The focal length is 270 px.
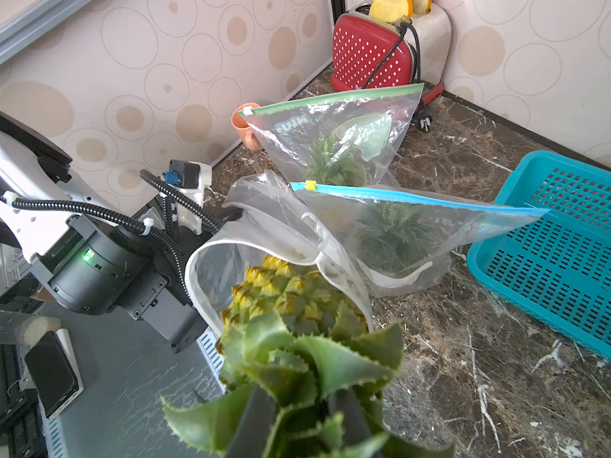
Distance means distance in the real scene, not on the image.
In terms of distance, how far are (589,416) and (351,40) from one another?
2.606ft

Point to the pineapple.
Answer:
(286,292)

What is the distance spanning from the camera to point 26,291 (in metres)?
0.77

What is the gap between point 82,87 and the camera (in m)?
0.54

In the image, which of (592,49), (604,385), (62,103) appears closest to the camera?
(604,385)

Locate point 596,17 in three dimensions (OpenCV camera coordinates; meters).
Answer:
(0.485, -0.329, 0.440)

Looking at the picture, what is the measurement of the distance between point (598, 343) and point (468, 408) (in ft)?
0.66

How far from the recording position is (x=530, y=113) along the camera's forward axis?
613 mm

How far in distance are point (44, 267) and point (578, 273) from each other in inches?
30.44

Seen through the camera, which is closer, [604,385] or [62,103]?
[604,385]

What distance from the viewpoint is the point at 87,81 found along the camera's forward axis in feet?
1.76

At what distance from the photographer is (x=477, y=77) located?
65.0 centimetres

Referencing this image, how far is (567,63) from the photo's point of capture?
0.51 meters

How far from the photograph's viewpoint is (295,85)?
0.90m

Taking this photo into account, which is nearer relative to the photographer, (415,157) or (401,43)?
(401,43)

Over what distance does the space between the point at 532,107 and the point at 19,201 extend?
902mm

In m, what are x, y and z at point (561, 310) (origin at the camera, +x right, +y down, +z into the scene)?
(0.443, 0.130, 0.463)

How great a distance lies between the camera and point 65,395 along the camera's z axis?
1.899 ft
